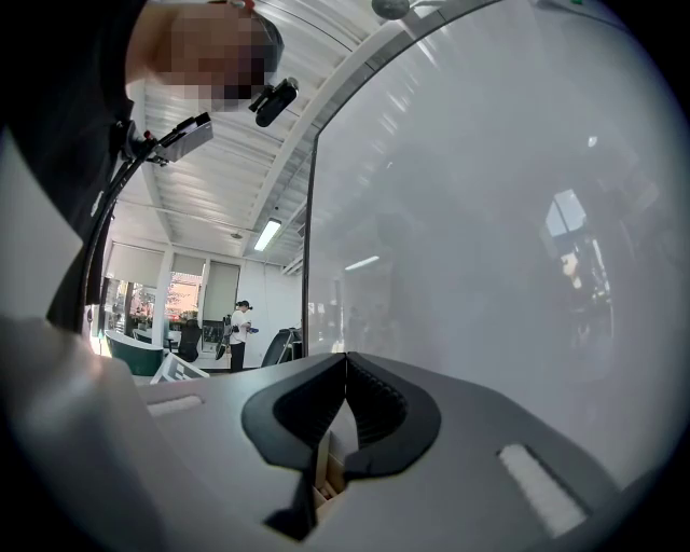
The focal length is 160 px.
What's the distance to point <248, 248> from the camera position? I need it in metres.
Approximately 3.41 metres.
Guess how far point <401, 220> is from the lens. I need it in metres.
Looks like 0.15 metres.
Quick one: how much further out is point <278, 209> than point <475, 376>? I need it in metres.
Point <278, 209> is farther by 2.34 metres.
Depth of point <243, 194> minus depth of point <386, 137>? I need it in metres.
Roughly 1.82 metres farther from the camera.
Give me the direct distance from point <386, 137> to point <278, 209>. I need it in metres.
roughly 2.65 metres
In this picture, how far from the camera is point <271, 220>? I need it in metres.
Depth: 2.25 metres.
